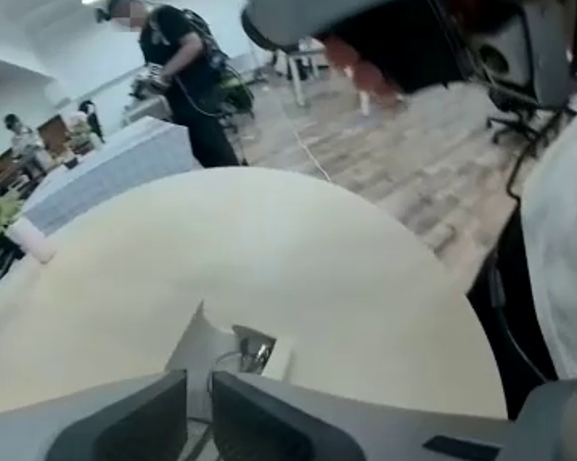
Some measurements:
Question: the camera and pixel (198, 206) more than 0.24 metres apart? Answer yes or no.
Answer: Yes.

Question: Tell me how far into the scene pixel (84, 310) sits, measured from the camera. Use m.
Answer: Around 0.262 metres.

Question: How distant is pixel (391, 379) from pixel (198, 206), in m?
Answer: Around 0.400 metres.

